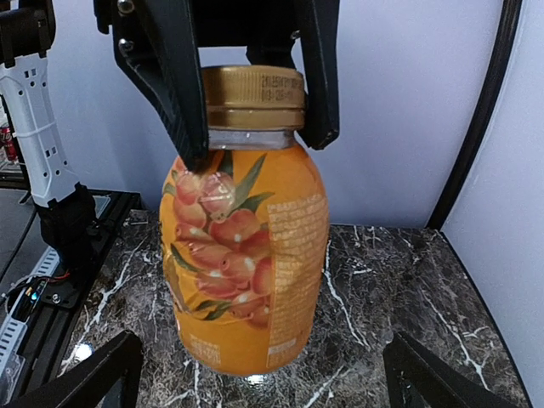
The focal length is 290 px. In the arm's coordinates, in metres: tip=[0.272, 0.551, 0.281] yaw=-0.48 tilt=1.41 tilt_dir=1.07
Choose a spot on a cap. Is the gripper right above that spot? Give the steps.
Cap: at (248, 97)
Going straight down, the gripper lands at: (264, 354)
Offset right in the image ≈ -0.013 m
Offset up in the image ≈ 0.034 m
Image right, in the arm's axes = (cos(yaw), sin(yaw)) = (cos(-0.48), sin(-0.48)) = (0.887, -0.462)
Image up, in the arm's axes = (-sin(yaw), cos(yaw)) = (0.462, 0.887)
Move = offset right * image right + offset up * image up = -0.013 * (0.887, -0.462) + 0.034 * (0.462, 0.887) = (0.004, 0.036) m
Target = tip + move = (0.272, 0.551) + (0.004, 0.036) = (0.276, 0.587) m
Distance to move = sqrt(0.004^2 + 0.036^2) = 0.036 m
Lined up (within 0.02 m)? 0.036 >= 0.02, so no
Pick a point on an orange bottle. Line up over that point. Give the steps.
Orange bottle: at (244, 223)
Going straight down, the gripper lands at: (264, 354)
Offset right in the image ≈ -0.011 m
Offset up in the image ≈ 0.016 m
Image right, in the arm's axes = (cos(yaw), sin(yaw)) = (cos(-0.48), sin(-0.48)) = (0.887, -0.462)
Image up, in the arm's axes = (-sin(yaw), cos(yaw)) = (0.462, 0.887)
Move = offset right * image right + offset up * image up = -0.011 * (0.887, -0.462) + 0.016 * (0.462, 0.887) = (-0.002, 0.019) m
Target = tip + move = (0.272, 0.551) + (-0.002, 0.019) = (0.270, 0.570) m
Distance to move = sqrt((-0.002)^2 + 0.019^2) = 0.019 m
Lined up before the move (within 0.02 m)? 0.019 < 0.02, so yes
